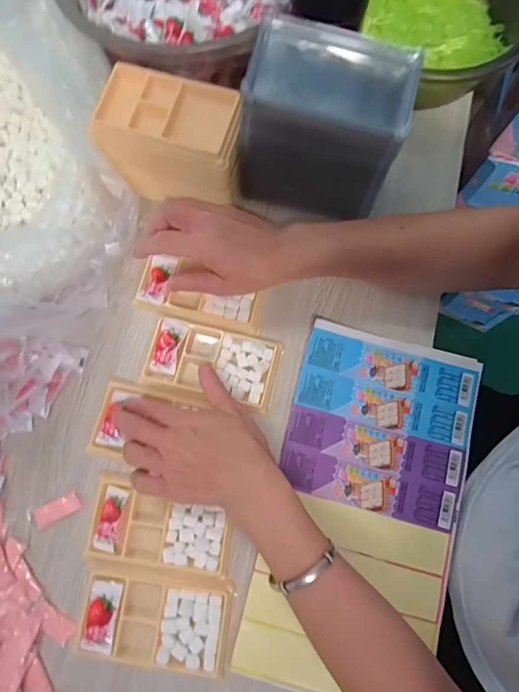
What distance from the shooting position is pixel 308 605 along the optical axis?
29.1 cm

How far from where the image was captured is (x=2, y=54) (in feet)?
1.499

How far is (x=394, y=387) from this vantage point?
0.427 meters

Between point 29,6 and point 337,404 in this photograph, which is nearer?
point 337,404

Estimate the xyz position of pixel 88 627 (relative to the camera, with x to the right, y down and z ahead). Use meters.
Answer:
(-0.152, 0.251, 0.348)

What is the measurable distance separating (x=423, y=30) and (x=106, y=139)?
38.5 cm

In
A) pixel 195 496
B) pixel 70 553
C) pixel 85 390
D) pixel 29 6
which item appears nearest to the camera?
pixel 195 496

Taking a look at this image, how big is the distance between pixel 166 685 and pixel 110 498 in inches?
6.65

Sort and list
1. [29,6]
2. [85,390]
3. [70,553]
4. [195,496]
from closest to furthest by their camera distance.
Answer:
[195,496] < [70,553] < [85,390] < [29,6]

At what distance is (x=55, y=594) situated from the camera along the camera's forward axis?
366 millimetres

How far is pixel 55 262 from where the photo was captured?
40.3 centimetres

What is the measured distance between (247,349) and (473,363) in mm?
232

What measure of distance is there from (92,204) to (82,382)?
0.185 metres

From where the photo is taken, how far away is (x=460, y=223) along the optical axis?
1.201 feet

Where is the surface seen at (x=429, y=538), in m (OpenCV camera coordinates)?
(0.159, 0.181, 0.386)

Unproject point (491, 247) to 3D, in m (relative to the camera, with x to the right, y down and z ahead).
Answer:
(0.187, -0.078, 0.354)

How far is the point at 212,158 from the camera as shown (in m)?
0.398

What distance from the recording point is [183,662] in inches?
13.35

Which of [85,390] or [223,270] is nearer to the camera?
[223,270]

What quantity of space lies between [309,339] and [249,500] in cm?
18.2

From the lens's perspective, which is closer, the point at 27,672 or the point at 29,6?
the point at 27,672

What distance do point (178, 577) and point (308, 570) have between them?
0.136 meters

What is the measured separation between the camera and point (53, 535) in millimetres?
382
